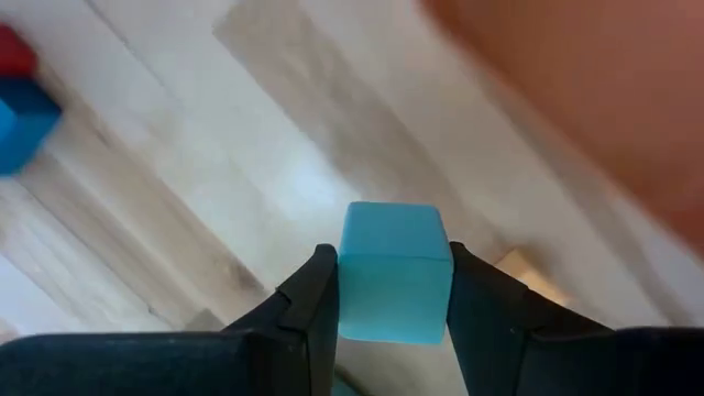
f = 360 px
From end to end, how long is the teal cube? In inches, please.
Approx. 1.6 inches
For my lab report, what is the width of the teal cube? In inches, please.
Approx. 1.1 inches
